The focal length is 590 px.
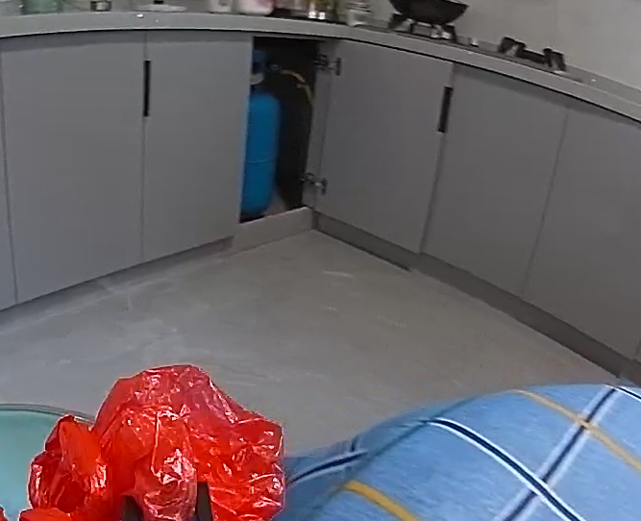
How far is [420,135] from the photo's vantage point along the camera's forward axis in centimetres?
192.0

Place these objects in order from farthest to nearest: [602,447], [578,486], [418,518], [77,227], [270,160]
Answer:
[270,160]
[77,227]
[602,447]
[578,486]
[418,518]

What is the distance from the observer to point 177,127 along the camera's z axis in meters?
1.55

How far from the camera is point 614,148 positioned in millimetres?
1550

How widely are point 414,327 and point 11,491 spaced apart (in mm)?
1512

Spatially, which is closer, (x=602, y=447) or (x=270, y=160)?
(x=602, y=447)

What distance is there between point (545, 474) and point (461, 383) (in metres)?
1.26

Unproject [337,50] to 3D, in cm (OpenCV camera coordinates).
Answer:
(9.2, -73.2, 200.1)

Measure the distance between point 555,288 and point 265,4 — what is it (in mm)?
1367

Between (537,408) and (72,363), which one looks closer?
(537,408)

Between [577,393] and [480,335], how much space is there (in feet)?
4.70

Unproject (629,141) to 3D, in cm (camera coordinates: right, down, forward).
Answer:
(90.3, -36.1, 151.6)

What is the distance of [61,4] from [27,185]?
2.379 feet

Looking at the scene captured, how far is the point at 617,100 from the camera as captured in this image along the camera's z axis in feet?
4.90

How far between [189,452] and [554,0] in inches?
93.77

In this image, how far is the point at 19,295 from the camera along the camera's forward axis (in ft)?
4.31

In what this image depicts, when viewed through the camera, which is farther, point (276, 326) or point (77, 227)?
point (276, 326)

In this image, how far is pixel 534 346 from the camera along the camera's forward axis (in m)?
1.77

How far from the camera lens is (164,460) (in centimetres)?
11.0

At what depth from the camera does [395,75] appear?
191.0 cm

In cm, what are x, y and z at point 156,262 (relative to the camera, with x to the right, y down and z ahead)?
(-49.0, 0.4, 173.5)

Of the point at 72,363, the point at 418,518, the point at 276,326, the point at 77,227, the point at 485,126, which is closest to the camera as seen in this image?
the point at 418,518

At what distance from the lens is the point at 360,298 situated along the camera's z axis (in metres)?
1.85
